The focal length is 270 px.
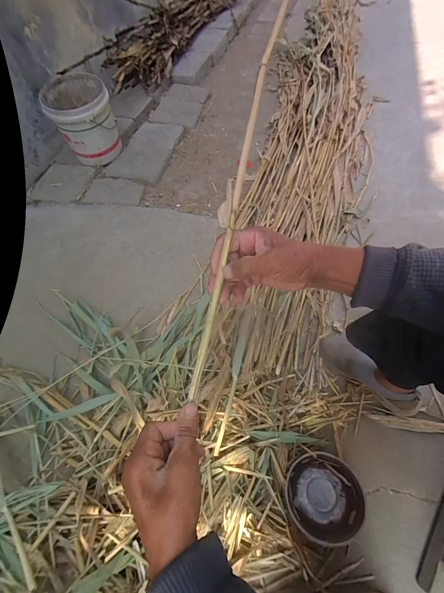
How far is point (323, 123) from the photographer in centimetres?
126.8

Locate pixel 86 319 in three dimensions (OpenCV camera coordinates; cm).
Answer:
(-44.2, 7.4, 89.6)

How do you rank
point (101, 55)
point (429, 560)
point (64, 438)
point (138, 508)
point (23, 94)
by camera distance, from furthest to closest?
1. point (101, 55)
2. point (23, 94)
3. point (64, 438)
4. point (429, 560)
5. point (138, 508)

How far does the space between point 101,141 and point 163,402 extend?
115.0cm

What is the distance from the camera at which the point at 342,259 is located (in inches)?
12.38

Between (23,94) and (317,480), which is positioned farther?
(23,94)

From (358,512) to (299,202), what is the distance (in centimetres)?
93.4

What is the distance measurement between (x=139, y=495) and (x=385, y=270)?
33.4 centimetres

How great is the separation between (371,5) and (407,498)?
8.410 feet

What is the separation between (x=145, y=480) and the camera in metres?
0.25

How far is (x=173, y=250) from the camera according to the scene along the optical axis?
1.05 metres

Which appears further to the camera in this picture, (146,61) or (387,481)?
(146,61)

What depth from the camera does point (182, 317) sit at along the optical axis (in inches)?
36.38

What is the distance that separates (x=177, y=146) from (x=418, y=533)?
169.6 centimetres

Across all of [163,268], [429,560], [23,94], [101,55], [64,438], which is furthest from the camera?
[101,55]

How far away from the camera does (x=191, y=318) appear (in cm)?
91.3

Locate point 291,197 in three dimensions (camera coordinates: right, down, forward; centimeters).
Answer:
(26.4, -37.6, 104.9)

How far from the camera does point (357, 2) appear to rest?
167.4 centimetres

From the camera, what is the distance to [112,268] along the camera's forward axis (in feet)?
3.35

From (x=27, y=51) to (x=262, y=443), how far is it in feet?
5.77

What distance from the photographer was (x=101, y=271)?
1012 millimetres

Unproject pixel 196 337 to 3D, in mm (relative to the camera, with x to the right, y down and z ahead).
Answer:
(-77, 123, 819)
